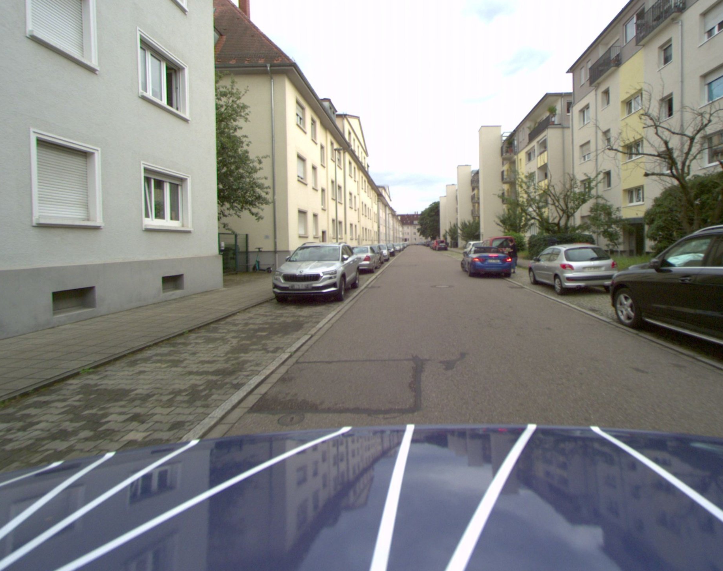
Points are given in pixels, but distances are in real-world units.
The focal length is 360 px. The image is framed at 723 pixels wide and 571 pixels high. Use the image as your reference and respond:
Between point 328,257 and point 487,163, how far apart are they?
125 ft

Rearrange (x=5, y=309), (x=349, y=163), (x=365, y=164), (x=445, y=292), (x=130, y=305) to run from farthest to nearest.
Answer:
(x=365, y=164) > (x=349, y=163) > (x=445, y=292) > (x=130, y=305) > (x=5, y=309)

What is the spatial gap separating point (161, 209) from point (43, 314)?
3941mm

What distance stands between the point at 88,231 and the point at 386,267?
17050 millimetres

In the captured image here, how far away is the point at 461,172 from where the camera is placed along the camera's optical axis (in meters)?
66.4

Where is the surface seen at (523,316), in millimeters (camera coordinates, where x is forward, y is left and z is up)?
(7845, -3727, -713)

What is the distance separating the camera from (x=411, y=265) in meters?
23.8

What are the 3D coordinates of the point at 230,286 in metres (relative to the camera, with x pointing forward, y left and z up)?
(14.11, 4.67, 0.02)

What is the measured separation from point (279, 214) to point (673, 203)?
1719 cm

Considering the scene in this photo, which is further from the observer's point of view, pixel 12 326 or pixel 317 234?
pixel 317 234

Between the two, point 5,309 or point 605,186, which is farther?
point 605,186

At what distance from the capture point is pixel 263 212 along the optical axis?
15.1 meters

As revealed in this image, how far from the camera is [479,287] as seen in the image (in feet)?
42.9

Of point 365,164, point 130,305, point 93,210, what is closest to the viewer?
point 93,210

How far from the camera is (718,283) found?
3.98 m

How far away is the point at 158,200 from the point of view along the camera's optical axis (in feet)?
33.5

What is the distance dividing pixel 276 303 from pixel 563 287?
7830 mm

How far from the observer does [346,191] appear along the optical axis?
3265 centimetres

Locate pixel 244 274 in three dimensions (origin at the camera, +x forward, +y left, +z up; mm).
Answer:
(18663, 5542, 601)

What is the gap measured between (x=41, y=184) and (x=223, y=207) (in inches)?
356

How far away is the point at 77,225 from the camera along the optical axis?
7705 millimetres

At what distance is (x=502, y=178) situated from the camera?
43.0m

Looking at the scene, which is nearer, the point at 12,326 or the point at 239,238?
the point at 12,326
